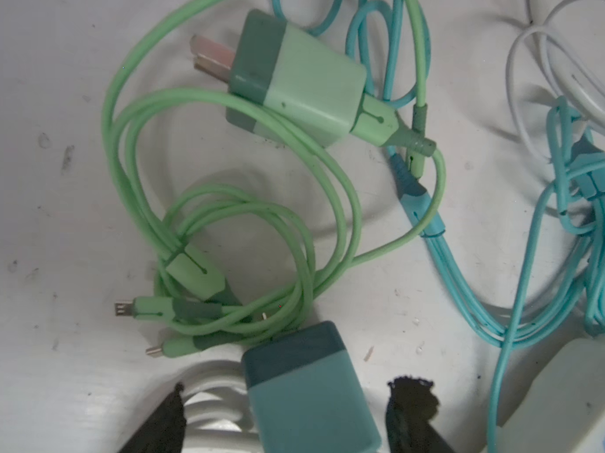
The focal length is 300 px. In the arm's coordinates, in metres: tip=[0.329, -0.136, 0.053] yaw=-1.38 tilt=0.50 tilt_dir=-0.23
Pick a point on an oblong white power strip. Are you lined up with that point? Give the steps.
Oblong white power strip: pixel (575, 435)
Spot straight below the gripper: (268, 377)
Offset right in the picture ≈ 0.144 m
Offset up in the picture ≈ -0.037 m
Picture right, in the arm's axes = (cos(yaw), sin(yaw)) = (cos(-1.38), sin(-1.38)) = (0.190, -0.982)
Picture up, in the arm's axes = (-sin(yaw), cos(yaw)) = (0.982, 0.190)
Move = offset right · picture right + offset up · picture up = 0.144 · (0.190, -0.982) + (-0.037) · (0.982, 0.190) = (-0.009, -0.148) m
Goal = tip + move = (0.329, -0.136) + (-0.009, -0.148) = (0.320, -0.284) m
Length of the move = √((-0.009)² + (-0.148)²) = 0.148 m
Lined up (within 0.02 m)? 0.148 ≥ 0.02, so no
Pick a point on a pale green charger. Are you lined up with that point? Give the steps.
Pale green charger: pixel (301, 79)
Spot straight below the gripper: (268, 377)
Offset right in the picture ≈ 0.009 m
Offset up in the picture ≈ 0.101 m
Picture right, in the arm's axes = (cos(yaw), sin(yaw)) = (cos(-1.38), sin(-1.38)) = (0.190, -0.982)
Picture up, in the arm's axes = (-sin(yaw), cos(yaw)) = (0.982, 0.190)
Move = offset right · picture right + offset up · picture up = 0.009 · (0.190, -0.982) + 0.101 · (0.982, 0.190) = (0.101, 0.010) m
Goal = tip + move = (0.329, -0.136) + (0.101, 0.010) = (0.430, -0.126) m
Length of the move = √(0.101² + 0.010²) = 0.101 m
Lined up (within 0.02 m)? 0.101 ≥ 0.02, so no
